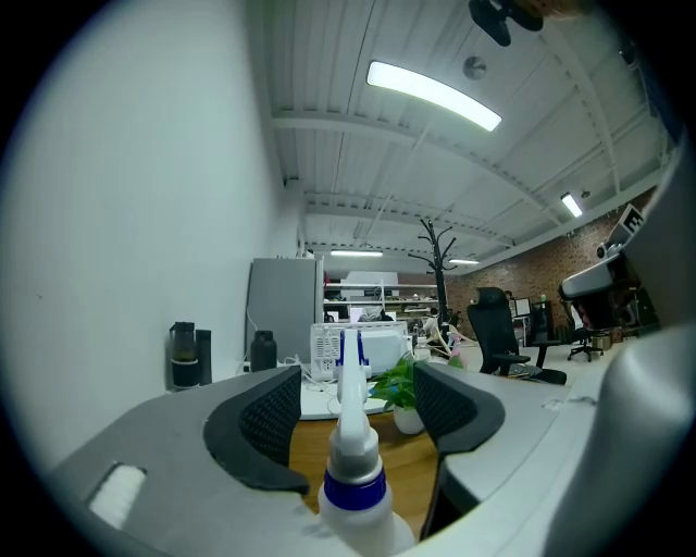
Judging by eye, the point at (468, 194) is 208 cm from the camera.
Judging by eye, the point at (454, 285) is 465 cm from the camera.
Judging by eye, the point at (331, 398) is 47 cm from the camera.
Judging by eye, the point at (377, 209) is 262 cm from the camera.
Judging by eye, the point at (370, 203) is 250 cm from the camera.
